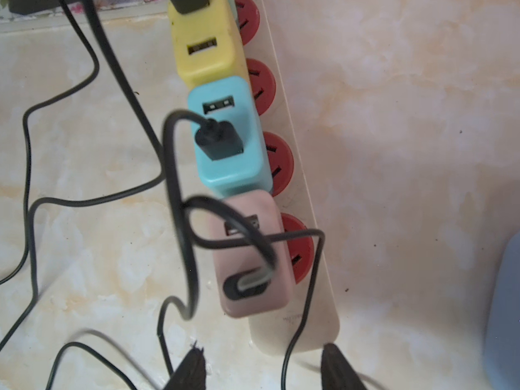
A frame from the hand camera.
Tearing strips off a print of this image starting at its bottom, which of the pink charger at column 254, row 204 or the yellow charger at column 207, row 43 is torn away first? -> The pink charger.
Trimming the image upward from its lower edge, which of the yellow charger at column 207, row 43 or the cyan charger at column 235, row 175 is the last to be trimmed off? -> The yellow charger.
